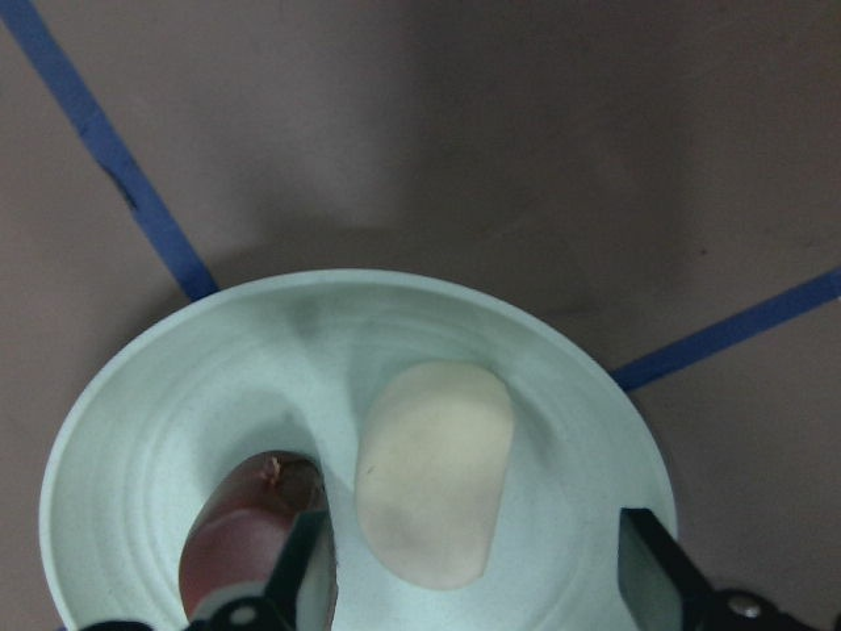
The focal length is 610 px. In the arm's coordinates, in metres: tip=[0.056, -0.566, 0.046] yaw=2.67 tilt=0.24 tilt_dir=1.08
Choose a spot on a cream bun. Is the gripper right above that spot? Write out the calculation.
Cream bun: pixel (434, 488)
Spot straight below the gripper: (469, 517)
Gap right in the picture: about -0.010 m
Gap up in the picture: about 0.008 m
Picture right, in the arm's axes = (cos(yaw), sin(yaw)) = (cos(2.67), sin(2.67)) = (-0.891, 0.454)
Picture up, in the arm's axes = (-sin(yaw), cos(yaw)) = (-0.454, -0.891)
Move = gap right * picture right + gap up * picture up = -0.010 * (-0.891, 0.454) + 0.008 * (-0.454, -0.891) = (0.005, -0.012) m
New position = tip + move = (0.056, -0.566) + (0.005, -0.012) = (0.061, -0.578) m
Distance to move = sqrt(0.005^2 + (-0.012)^2) = 0.013 m
Lined up (within 0.02 m)? 0.013 < 0.02, so yes
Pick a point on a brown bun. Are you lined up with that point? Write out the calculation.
Brown bun: pixel (243, 546)
Spot straight below the gripper: (469, 517)
Gap right in the picture: about -0.063 m
Gap up in the picture: about -0.010 m
Picture right, in the arm's axes = (cos(yaw), sin(yaw)) = (cos(2.67), sin(2.67)) = (-0.891, 0.454)
Picture up, in the arm's axes = (-sin(yaw), cos(yaw)) = (-0.454, -0.891)
Move = gap right * picture right + gap up * picture up = -0.063 * (-0.891, 0.454) + (-0.010) * (-0.454, -0.891) = (0.061, -0.020) m
New position = tip + move = (0.056, -0.566) + (0.061, -0.020) = (0.117, -0.586) m
Distance to move = sqrt(0.061^2 + (-0.020)^2) = 0.064 m
Lined up (within 0.02 m)? 0.064 >= 0.02, so no
